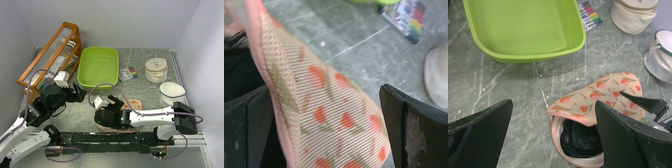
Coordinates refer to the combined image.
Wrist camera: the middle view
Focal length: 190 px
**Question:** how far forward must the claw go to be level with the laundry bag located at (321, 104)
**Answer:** About 0.7 in.

